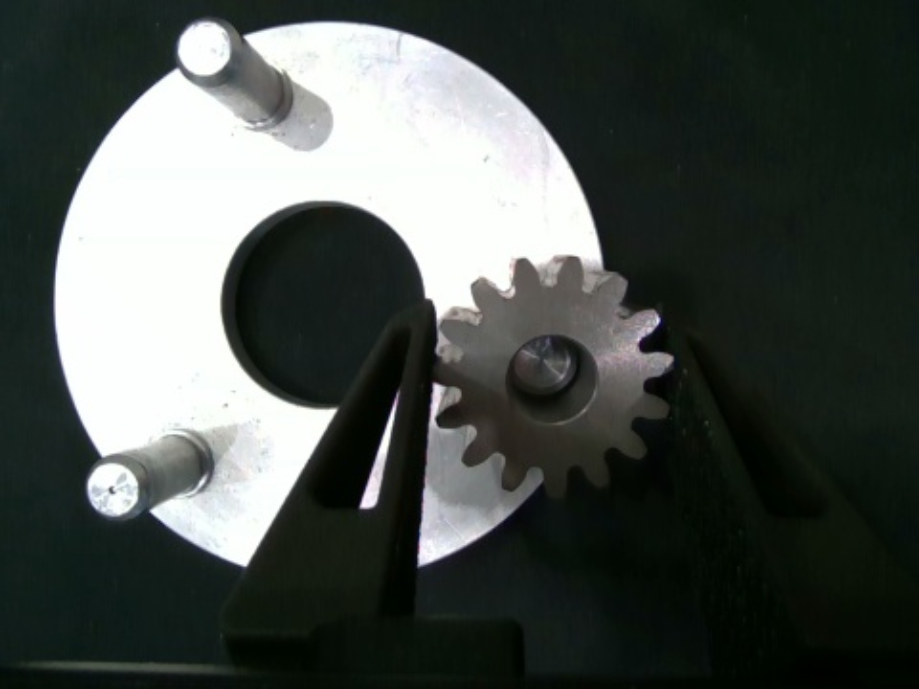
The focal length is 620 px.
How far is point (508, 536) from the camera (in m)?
0.16
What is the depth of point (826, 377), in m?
0.15
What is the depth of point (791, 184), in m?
0.15
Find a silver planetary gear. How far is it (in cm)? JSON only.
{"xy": [548, 366], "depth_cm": 12.8}
